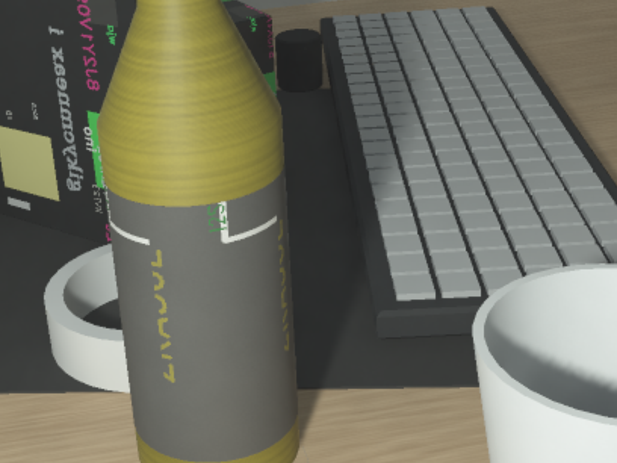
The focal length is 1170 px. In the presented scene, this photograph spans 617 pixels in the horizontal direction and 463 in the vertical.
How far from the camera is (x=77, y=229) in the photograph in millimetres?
591

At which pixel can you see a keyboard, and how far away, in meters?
[463,168], 0.608 meters

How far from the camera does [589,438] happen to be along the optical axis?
29.0cm

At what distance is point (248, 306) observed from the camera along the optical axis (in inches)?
15.01

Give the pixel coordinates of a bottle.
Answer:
(198, 229)

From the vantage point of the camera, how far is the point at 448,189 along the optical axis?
0.593 metres

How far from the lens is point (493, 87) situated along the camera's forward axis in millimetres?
714

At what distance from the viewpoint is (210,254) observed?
0.368 metres

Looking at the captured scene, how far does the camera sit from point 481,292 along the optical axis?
19.69 inches

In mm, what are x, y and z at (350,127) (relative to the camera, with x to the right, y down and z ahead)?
(24, -60, 674)

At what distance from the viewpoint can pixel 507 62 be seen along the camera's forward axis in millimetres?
753
